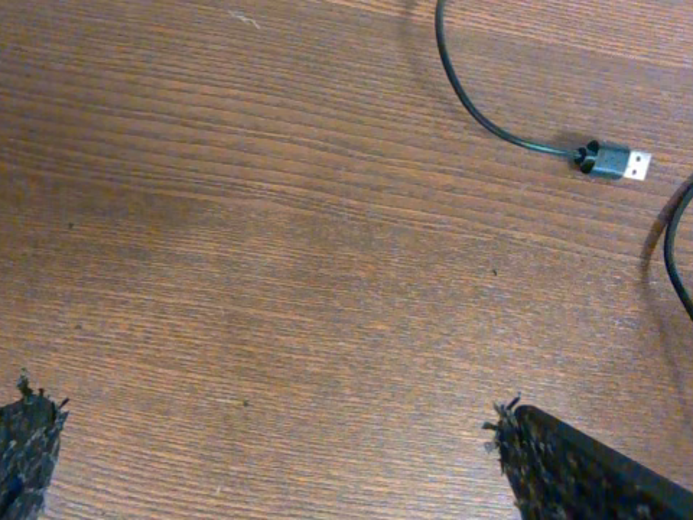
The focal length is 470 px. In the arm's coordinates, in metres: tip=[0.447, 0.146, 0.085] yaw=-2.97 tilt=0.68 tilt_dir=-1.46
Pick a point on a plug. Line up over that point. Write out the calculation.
Plug: at (609, 161)
Where the gripper would land: (276, 397)
Error right in the image ~ 0.148 m
Error up in the image ~ 0.103 m
Image right, in the arm's axes = (cos(yaw), sin(yaw)) = (cos(-2.97), sin(-2.97)) = (-0.985, -0.171)
Image up, in the arm's axes = (-sin(yaw), cos(yaw)) = (0.171, -0.985)
Move = error right * image right + error up * image up = 0.148 * (-0.985, -0.171) + 0.103 * (0.171, -0.985) = (-0.128, -0.127) m
Goal = tip + move = (0.447, 0.146) + (-0.128, -0.127) = (0.319, 0.019) m
Distance to move = sqrt((-0.128)**2 + (-0.127)**2) = 0.180 m
Lined up already (within 0.02 m)? 0.180 >= 0.02, so no
